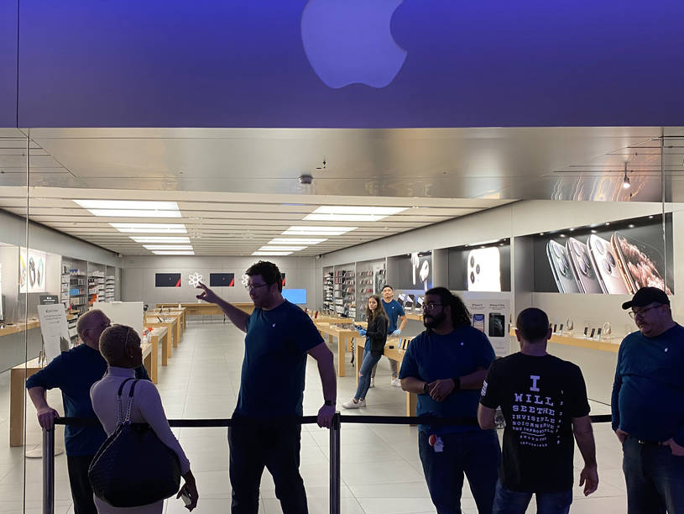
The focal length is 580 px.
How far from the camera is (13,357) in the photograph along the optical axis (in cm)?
521

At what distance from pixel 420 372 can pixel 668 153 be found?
2021mm

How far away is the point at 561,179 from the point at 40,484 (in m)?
4.81

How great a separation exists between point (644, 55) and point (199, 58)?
224 centimetres

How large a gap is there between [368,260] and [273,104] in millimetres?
15409

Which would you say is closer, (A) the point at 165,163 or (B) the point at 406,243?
(A) the point at 165,163

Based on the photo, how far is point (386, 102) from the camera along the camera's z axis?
117 inches

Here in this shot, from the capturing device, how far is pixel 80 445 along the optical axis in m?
2.98

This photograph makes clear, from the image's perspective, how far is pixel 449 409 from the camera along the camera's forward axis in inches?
117

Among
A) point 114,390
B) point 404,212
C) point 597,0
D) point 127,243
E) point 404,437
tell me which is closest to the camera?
point 114,390

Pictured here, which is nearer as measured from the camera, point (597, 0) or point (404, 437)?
point (597, 0)

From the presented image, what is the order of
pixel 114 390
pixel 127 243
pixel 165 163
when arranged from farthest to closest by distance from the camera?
1. pixel 127 243
2. pixel 165 163
3. pixel 114 390

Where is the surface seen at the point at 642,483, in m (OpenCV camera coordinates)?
(1.47, 1.10, 2.76)

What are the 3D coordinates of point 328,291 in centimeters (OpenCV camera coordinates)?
(-57, 151, 2483)

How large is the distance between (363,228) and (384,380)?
4233mm

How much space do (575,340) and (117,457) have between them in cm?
697

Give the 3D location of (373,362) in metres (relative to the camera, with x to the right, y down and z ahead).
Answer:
(0.41, 1.38, 7.53)

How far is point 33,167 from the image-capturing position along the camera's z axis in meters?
3.90

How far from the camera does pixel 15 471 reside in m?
4.94

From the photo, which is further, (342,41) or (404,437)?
(404,437)

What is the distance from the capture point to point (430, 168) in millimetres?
4215

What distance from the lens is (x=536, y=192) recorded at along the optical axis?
528 centimetres

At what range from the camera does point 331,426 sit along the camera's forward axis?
296 centimetres
